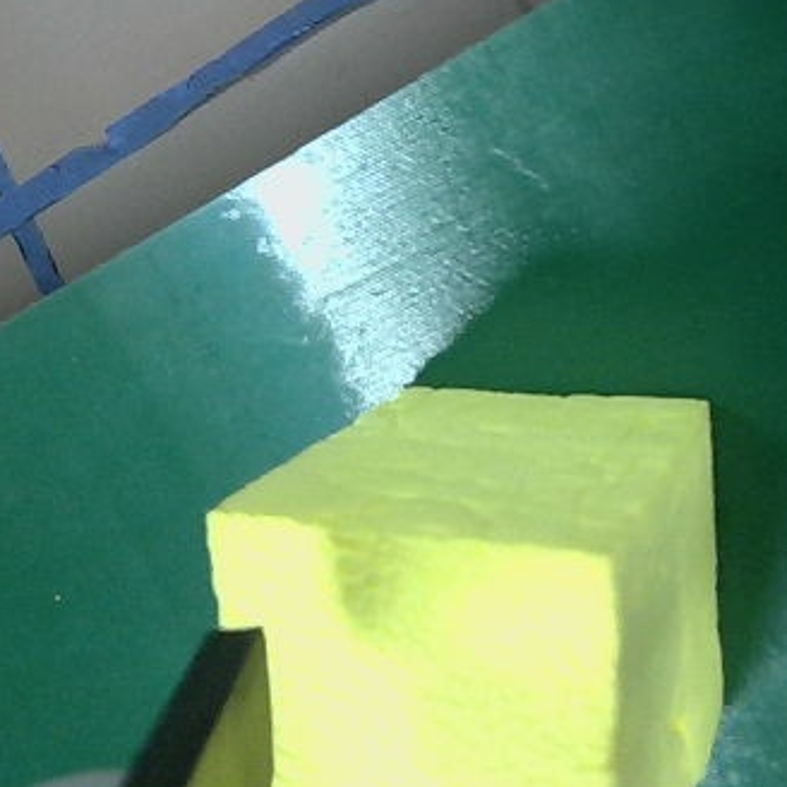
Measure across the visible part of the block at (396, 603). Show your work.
Real span ≈ 8.0 cm
Opposite edges: (217, 603), (716, 603)
Span in the image = 716 - 217 = 499 px
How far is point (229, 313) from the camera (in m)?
0.217
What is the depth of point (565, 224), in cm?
19.2
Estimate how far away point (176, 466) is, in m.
0.229
